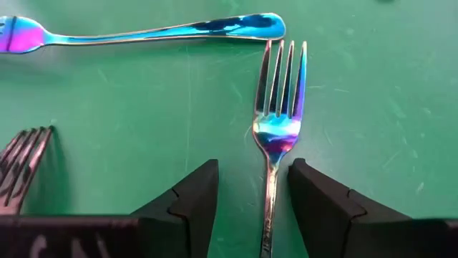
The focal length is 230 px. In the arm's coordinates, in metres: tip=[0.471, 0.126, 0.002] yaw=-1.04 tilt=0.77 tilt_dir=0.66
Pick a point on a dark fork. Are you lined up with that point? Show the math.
Dark fork: at (21, 155)
Where the gripper would land if lowered straight down: (254, 169)
Error right in the image ≈ -0.116 m
Error up in the image ≈ 0.008 m
Image right, in the arm's axes = (cos(yaw), sin(yaw)) = (cos(-1.04), sin(-1.04)) = (0.506, -0.862)
Image up, in the arm's axes = (-sin(yaw), cos(yaw)) = (0.862, 0.506)
Move = error right * image right + error up * image up = -0.116 * (0.506, -0.862) + 0.008 * (0.862, 0.506) = (-0.052, 0.104) m
New position = tip + move = (0.471, 0.126) + (-0.052, 0.104) = (0.419, 0.230) m
Distance to move = sqrt((-0.052)^2 + 0.104^2) = 0.116 m
Lined up (within 0.02 m)? 0.116 >= 0.02, so no
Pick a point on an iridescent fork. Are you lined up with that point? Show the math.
Iridescent fork: at (279, 107)
Where the gripper would land if lowered straight down: (254, 169)
Error right in the image ≈ 0.013 m
Error up in the image ≈ 0.030 m
Image right, in the arm's axes = (cos(yaw), sin(yaw)) = (cos(-1.04), sin(-1.04)) = (0.506, -0.862)
Image up, in the arm's axes = (-sin(yaw), cos(yaw)) = (0.862, 0.506)
Move = error right * image right + error up * image up = 0.013 * (0.506, -0.862) + 0.030 * (0.862, 0.506) = (0.032, 0.004) m
New position = tip + move = (0.471, 0.126) + (0.032, 0.004) = (0.503, 0.130) m
Distance to move = sqrt(0.032^2 + 0.004^2) = 0.032 m
Lined up (within 0.02 m)? 0.032 >= 0.02, so no
